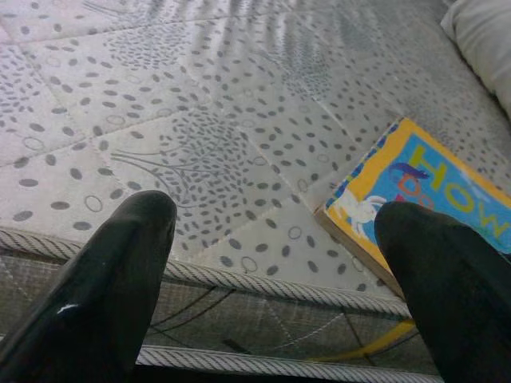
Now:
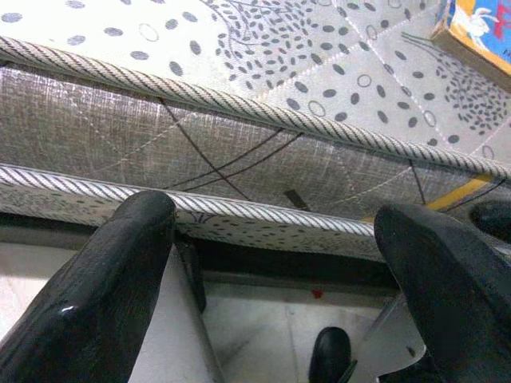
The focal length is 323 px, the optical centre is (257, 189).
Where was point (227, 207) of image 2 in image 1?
[165, 358]
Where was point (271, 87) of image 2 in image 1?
[206, 246]
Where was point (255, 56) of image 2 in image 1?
[192, 217]
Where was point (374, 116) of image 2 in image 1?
[304, 267]
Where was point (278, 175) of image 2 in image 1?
[213, 328]
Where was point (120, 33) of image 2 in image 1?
[67, 206]
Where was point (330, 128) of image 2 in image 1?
[260, 285]
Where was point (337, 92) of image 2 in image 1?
[269, 246]
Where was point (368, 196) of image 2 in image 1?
[305, 342]
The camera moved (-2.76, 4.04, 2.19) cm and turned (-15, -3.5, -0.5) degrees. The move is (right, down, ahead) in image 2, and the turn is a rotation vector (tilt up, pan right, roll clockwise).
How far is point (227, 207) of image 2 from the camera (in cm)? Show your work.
In image 1: (165, 358)
Lens distortion: small
Corrected for the turn = (165, 358) rotated by (15, 3.5, 0.5) degrees = (192, 259)
Shift in y = 259 - 207 = 52 px
Pixels from centre = 259 - 189 = 70 px
Depth = (focal length · move down - pixels from centre · move ahead) / shift = (323 · 4.04 - 70 · 2.19) / 52 = (1304.92 - 153.3) / 52 = 1151.62 / 52 = 22.1 cm
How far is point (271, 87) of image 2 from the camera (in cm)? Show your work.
In image 1: (206, 246)
Lens distortion: small
Corrected for the turn = (206, 246) rotated by (15, 3.5, 0.5) degrees = (227, 160)
Shift in y = 160 - 87 = 73 px
Pixels from centre = 160 - 189 = -29 px
Depth = (focal length · move down - pixels from centre · move ahead) / shift = (323 · 4.04 - (-29) · 2.19) / 73 = (1304.92 - (-63.51)) / 73 = 1368.43 / 73 = 18.7 cm
